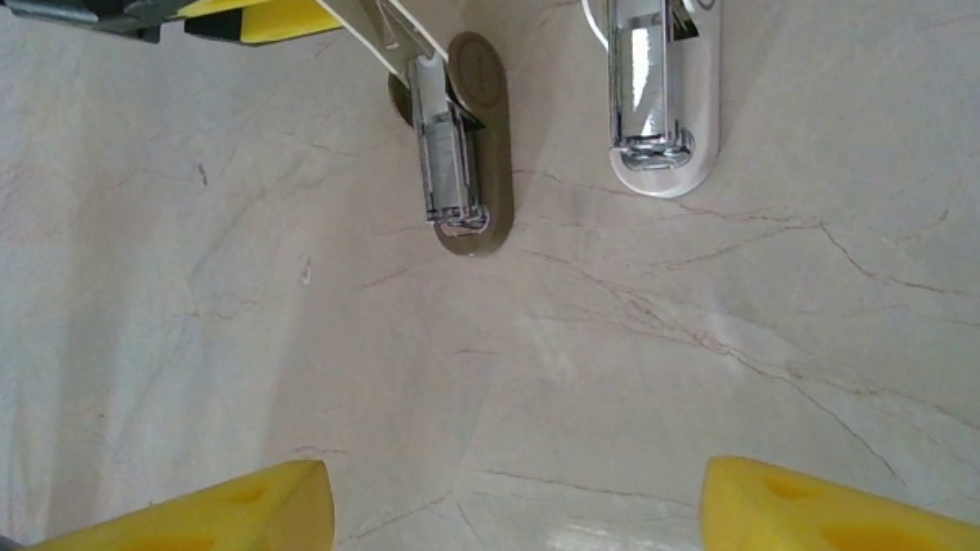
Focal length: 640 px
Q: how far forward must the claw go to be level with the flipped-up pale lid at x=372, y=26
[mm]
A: 122
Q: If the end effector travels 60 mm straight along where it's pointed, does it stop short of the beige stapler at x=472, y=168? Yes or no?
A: yes
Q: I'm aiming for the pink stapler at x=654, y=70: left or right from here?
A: right
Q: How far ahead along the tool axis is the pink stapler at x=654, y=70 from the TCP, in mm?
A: 89
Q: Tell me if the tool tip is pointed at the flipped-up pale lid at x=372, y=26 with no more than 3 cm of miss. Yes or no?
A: no
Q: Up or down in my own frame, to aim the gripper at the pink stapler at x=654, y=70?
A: up
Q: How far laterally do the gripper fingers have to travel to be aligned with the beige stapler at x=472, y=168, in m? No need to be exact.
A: left: 0.01
